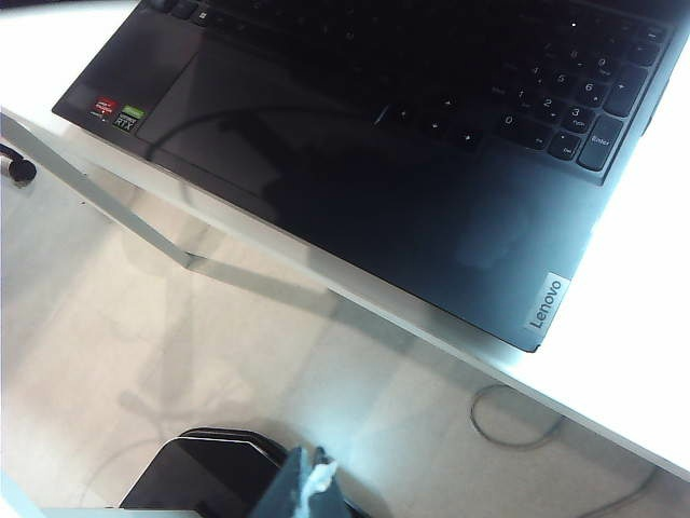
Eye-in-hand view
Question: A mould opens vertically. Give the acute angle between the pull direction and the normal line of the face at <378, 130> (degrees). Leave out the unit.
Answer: 1

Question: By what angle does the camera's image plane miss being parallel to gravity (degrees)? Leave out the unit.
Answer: 66

